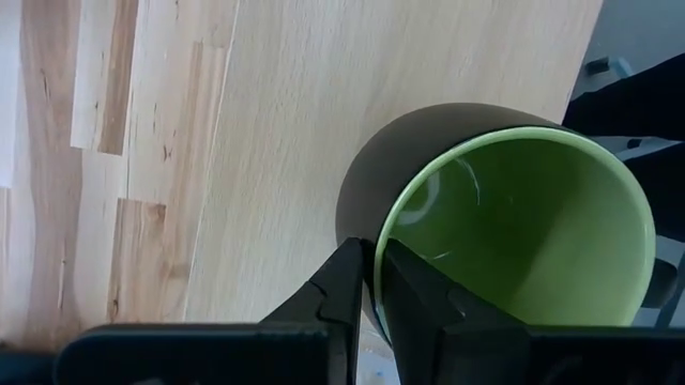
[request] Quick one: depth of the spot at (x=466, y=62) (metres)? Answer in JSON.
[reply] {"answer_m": 0.19}
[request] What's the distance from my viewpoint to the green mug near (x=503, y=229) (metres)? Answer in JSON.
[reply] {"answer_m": 0.16}
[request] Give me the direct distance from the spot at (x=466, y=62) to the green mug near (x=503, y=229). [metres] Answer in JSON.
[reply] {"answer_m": 0.10}
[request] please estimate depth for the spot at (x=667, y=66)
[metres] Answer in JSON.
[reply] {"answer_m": 1.09}
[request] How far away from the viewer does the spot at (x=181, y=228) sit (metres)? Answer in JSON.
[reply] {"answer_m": 0.34}
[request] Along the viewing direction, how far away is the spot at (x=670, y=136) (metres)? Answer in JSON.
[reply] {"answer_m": 1.14}
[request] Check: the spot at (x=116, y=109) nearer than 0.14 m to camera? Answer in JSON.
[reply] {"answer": false}
